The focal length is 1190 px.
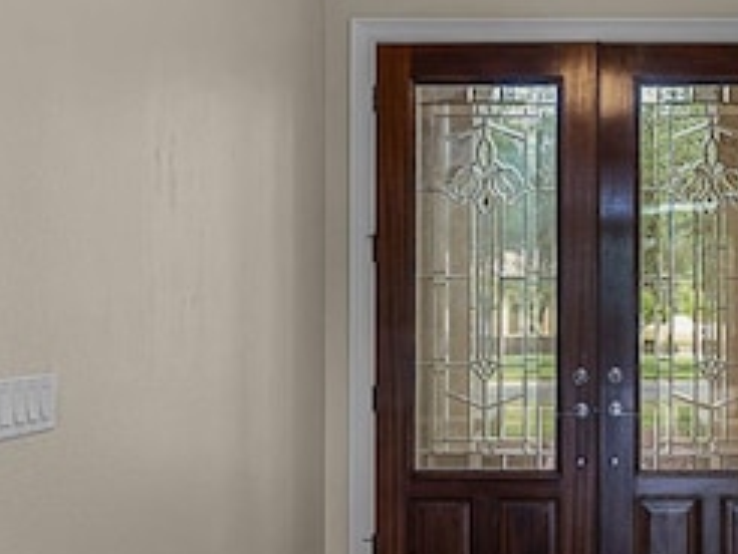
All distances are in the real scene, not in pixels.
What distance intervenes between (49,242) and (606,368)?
264 centimetres

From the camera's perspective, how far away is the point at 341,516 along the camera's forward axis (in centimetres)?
493

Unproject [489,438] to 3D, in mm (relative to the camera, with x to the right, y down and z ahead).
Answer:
(491, 655, 4826)

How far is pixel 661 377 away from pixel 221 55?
2158 millimetres

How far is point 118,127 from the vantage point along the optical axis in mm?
2989

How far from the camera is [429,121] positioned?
493 cm

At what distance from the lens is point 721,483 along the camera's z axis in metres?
4.61

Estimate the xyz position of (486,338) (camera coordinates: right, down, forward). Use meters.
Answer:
(0.48, 0.25, 4.83)

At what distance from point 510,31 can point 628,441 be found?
1.73 m

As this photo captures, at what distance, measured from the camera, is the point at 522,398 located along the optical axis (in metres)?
4.79

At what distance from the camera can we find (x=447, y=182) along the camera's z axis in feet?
16.1

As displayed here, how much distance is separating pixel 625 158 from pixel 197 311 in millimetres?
2027

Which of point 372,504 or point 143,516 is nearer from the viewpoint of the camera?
point 143,516

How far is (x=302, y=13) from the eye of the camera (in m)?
4.65

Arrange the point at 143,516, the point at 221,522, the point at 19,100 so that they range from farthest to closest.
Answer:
the point at 221,522
the point at 143,516
the point at 19,100

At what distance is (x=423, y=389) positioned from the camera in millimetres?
4897

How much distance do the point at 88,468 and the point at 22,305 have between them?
46 centimetres

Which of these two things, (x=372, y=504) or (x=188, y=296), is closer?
(x=188, y=296)

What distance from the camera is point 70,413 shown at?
2733mm

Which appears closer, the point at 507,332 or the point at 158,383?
the point at 158,383

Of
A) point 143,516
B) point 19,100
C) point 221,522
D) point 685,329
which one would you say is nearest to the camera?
point 19,100

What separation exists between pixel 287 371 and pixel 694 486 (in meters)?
1.67

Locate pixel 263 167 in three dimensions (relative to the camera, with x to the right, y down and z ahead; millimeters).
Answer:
(-336, -366, 4139)
